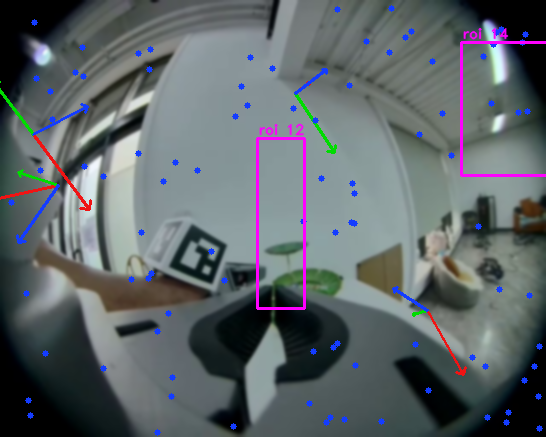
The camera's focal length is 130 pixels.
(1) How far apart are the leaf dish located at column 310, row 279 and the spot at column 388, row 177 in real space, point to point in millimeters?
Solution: Around 1244mm, point to point.
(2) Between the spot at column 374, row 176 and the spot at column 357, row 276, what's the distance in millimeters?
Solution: Roughly 832mm.
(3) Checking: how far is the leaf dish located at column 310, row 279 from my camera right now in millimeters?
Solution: The leaf dish located at column 310, row 279 sits about 394mm away.
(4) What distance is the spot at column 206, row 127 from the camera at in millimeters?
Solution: 695mm.
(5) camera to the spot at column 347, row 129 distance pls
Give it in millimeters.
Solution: I'd estimate 878mm.
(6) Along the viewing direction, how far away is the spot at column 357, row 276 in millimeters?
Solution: The camera is 820mm from the spot at column 357, row 276.
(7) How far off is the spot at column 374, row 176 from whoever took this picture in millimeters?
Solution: Around 894mm.
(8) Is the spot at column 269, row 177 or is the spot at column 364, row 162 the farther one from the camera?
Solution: That's the spot at column 364, row 162.
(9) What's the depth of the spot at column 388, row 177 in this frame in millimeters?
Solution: 934mm or so.
